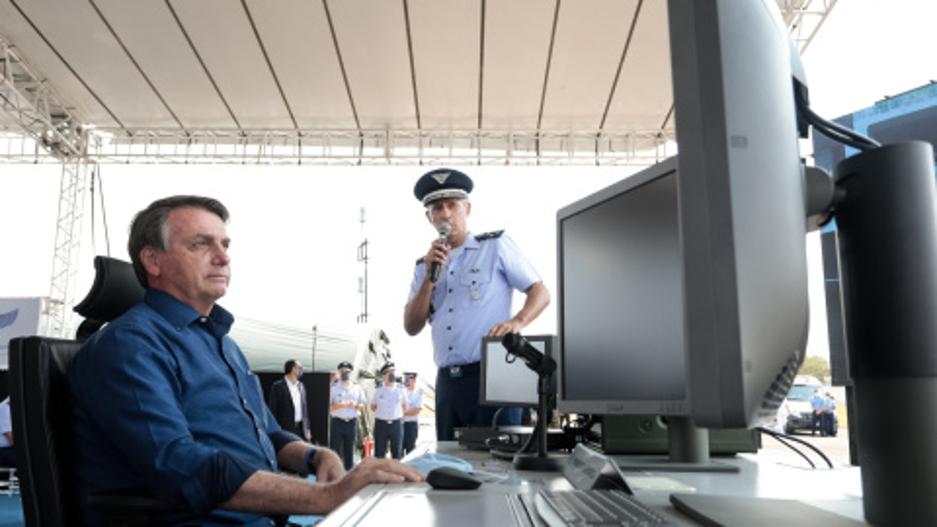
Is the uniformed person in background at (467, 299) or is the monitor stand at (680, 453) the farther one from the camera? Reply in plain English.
The uniformed person in background.
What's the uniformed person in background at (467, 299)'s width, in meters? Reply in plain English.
Just about 0.48 m.
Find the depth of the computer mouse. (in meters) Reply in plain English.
2.00 m or so.
